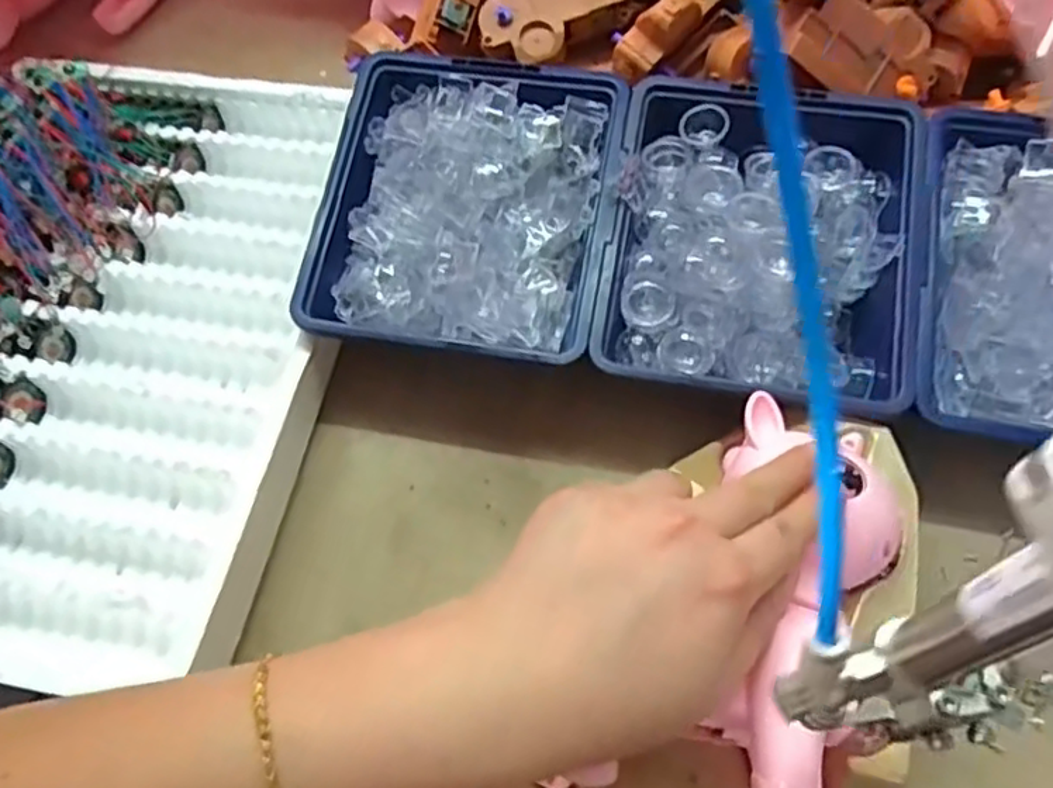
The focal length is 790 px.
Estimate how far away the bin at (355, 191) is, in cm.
39.9
